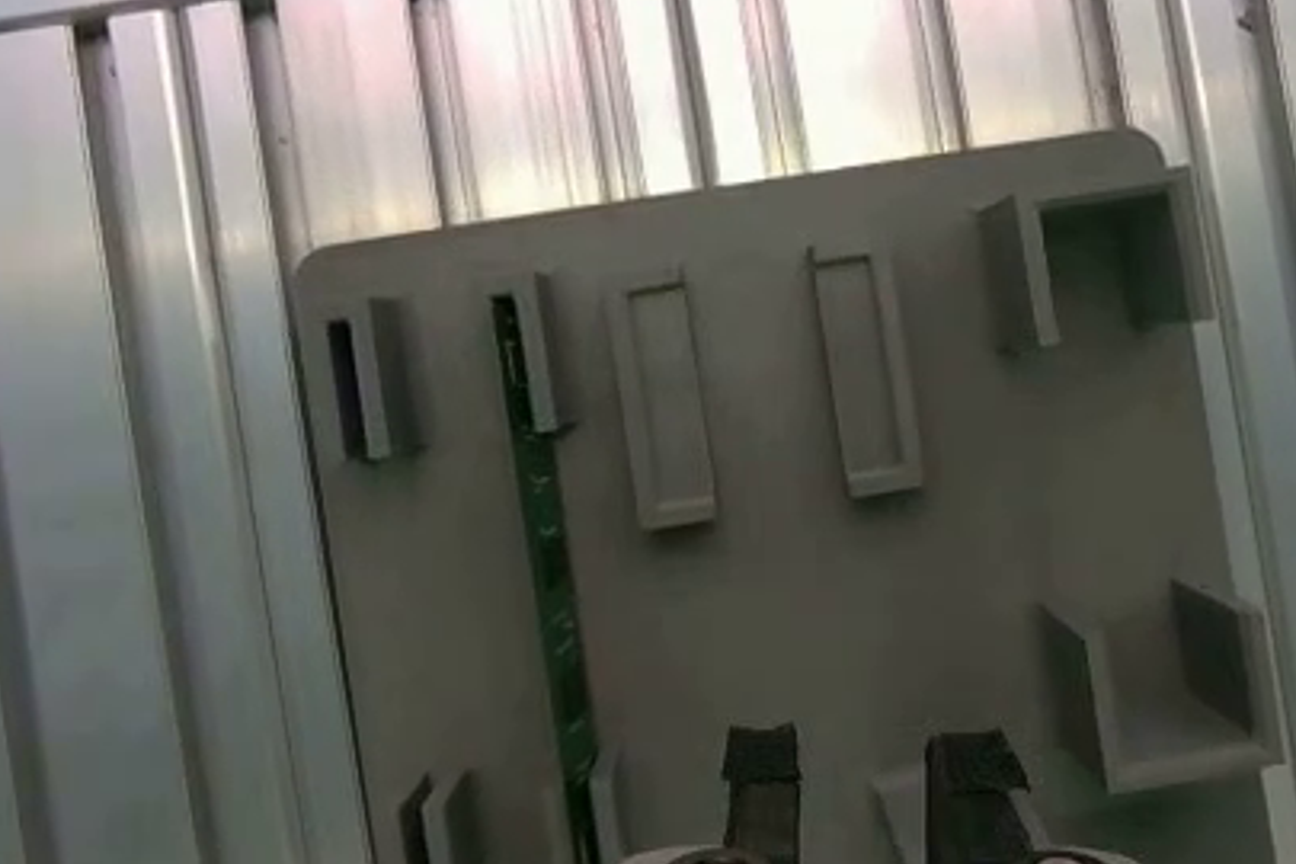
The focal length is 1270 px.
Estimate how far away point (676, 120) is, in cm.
30.5
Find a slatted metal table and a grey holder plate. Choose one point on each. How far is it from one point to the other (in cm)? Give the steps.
Slatted metal table: at (59, 475), depth ≈ 29.6 cm
Grey holder plate: at (792, 616), depth ≈ 29.4 cm
Gap across the image ≈ 17.5 cm
Depth gap = 29.6 - 29.4 = 0.2 cm
Straight-line distance = √(gap across the image² + depth gap²) = √(17.5² + 0.2²) = 17.5 cm
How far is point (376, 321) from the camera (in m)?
0.273
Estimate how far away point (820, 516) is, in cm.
29.5
